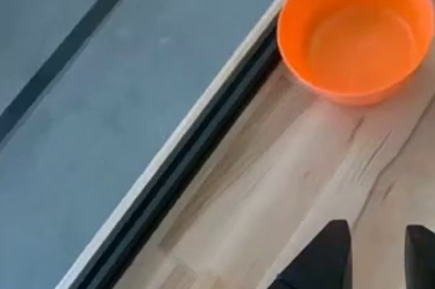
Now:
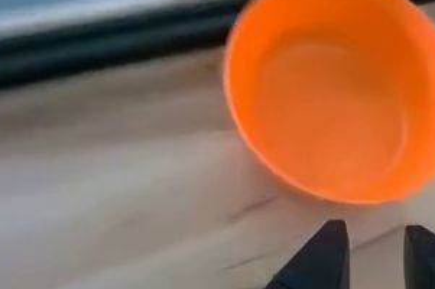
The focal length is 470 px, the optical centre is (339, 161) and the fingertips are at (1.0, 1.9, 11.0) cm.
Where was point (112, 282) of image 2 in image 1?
[315, 212]
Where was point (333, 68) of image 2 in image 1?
[348, 25]
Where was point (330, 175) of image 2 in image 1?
[384, 79]
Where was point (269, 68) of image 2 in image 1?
[312, 51]
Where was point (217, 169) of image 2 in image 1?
[324, 123]
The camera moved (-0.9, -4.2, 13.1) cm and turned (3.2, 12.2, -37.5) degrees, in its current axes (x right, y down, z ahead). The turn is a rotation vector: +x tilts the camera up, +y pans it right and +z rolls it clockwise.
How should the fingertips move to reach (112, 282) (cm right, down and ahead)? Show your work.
Match in image 1: (315, 212)
Lens distortion: small
With the camera's turn undone = (315, 212) rotated by (-3.2, -12.2, 37.5) degrees = (182, 180)
Parallax in y = 180 - 282 = -102 px
Pixels from centre = 180 - 161 = 19 px
Depth = (focal length * move down - pixels from centre * move ahead) / parallax = (470 * (-4.2) - 19 * 13.1) / (-102) = (-1974 - 248.9) / (-102) = -2222.9 / (-102) = 21.8 cm
Right of the camera ≈ -10.7 cm
Down from the camera ≈ 5.7 cm
Offset = (right, down, depth) - fingertips = (-10.7, 5.7, 21.8) - (1.0, 1.9, 11.0) = (-11.7, 3.8, 10.8) cm
Between the fingers? no
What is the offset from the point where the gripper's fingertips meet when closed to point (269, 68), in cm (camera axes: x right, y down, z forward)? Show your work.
Match in image 1: (312, 51)
Lens distortion: small
With the camera's turn undone = (312, 51) rotated by (-3.2, -12.2, 37.5) degrees = (283, 49)
Parallax in y = 49 - 68 = -19 px
Pixels from centre = 49 - 161 = -112 px
Depth = (focal length * move down - pixels from centre * move ahead) / parallax = (470 * (-4.2) - (-112) * 13.1) / (-19) = (-1974 - (-1467.2)) / (-19) = -506.8 / (-19) = 26.7 cm
Right of the camera = (x - centre x) * depth / focal length = (269 - 339) * 26.7 / 470 = -4.0 cm
Down from the camera = (y - centre y) * depth / focal length = (68 - 161) * 26.7 / 470 = -5.3 cm
Offset = (right, down, depth) - fingertips = (-4.0, -5.3, 26.7) - (1.0, 1.9, 11.0) = (-5.0, -7.2, 15.7) cm
Between the fingers? no
